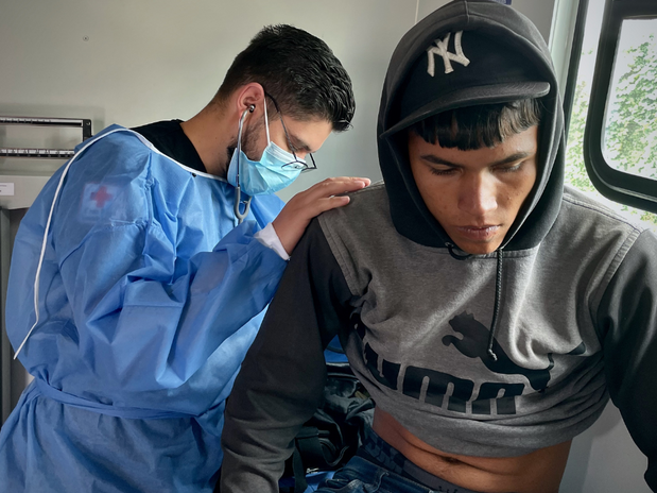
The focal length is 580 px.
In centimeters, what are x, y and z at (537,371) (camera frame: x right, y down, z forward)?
(38, 23, 105)

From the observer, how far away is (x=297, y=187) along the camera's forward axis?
2.62 meters

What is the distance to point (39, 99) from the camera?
2.35m

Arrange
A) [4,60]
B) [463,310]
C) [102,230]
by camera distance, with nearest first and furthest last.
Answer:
1. [463,310]
2. [102,230]
3. [4,60]

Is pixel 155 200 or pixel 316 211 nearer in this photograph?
pixel 316 211

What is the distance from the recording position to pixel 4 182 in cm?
229

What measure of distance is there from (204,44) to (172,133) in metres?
0.84

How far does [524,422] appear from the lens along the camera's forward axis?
3.58 feet

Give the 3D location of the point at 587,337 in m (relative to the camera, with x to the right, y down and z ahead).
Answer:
(0.47, 0.16, 1.05)

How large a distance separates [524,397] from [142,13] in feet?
6.88

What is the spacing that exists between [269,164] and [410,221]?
0.74 meters

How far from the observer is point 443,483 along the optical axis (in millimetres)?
1151

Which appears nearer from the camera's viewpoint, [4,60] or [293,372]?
[293,372]

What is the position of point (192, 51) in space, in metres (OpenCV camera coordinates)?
(-0.57, -0.82, 2.43)

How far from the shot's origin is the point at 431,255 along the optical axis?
1.10m

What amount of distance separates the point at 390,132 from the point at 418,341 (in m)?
0.41

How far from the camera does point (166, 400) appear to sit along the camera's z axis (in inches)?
54.8

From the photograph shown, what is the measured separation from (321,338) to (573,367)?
48cm

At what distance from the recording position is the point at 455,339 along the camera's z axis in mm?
1080

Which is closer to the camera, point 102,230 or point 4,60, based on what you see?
point 102,230

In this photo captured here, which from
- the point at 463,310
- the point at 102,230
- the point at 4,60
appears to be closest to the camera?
the point at 463,310

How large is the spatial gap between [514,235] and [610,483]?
71 cm

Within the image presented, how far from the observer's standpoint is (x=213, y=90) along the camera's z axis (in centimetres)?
247
